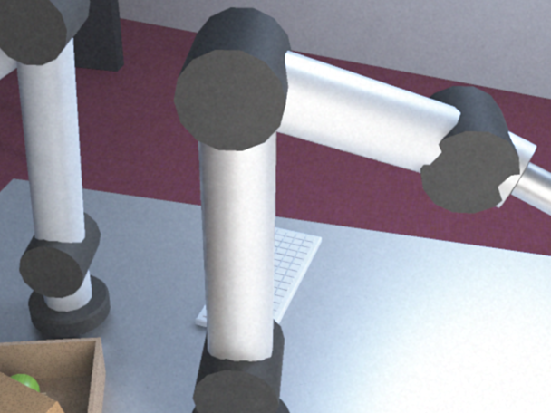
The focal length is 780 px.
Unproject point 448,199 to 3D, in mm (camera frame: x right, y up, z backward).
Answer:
(200, 8, -912)

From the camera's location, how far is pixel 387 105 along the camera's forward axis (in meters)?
0.84

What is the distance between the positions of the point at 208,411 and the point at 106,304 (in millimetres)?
371

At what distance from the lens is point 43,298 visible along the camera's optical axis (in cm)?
128.8

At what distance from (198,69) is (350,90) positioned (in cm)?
17.3

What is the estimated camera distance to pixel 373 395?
1.18m

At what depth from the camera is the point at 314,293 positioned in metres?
1.37

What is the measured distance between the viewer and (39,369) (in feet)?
3.84

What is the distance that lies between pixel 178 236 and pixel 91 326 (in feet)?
0.98

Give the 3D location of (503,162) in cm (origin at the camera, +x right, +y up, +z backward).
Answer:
(25.4, 4.9, -88.1)

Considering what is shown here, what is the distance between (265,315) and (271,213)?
144 mm

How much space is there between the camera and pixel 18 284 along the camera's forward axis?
4.498ft

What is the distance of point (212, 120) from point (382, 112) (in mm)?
191

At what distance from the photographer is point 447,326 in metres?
1.31

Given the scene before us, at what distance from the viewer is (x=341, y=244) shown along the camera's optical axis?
149.5 centimetres

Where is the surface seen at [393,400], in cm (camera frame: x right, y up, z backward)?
(17.6, -29.0, -116.9)

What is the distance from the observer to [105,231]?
1.51m
